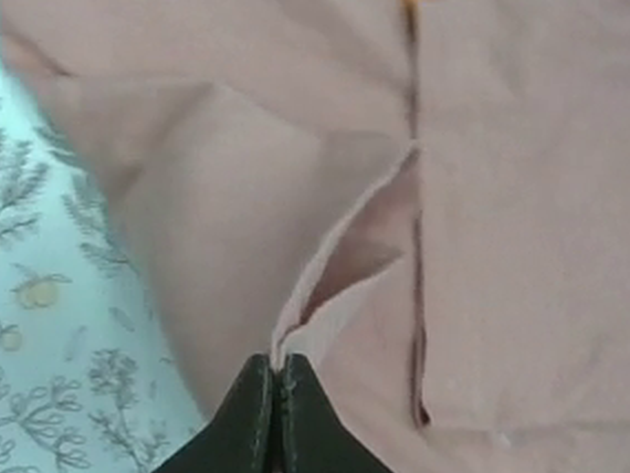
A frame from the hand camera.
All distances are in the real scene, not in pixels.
[INFO] point column 292, row 20 → point column 628, row 381 length: 19.7 cm
[INFO] range to point column 589, row 321: 35.1 cm
[INFO] point column 454, row 162 depth estimate: 33.6 cm
[INFO] point column 124, row 111 camera depth: 29.5 cm
[INFO] point column 628, row 381 z-depth: 35.5 cm
[INFO] spatial distance point column 589, row 321 to point column 158, row 438: 17.6 cm
[INFO] range point column 124, row 111 to point column 9, row 71: 4.6 cm
[INFO] depth of point column 158, row 438: 31.5 cm
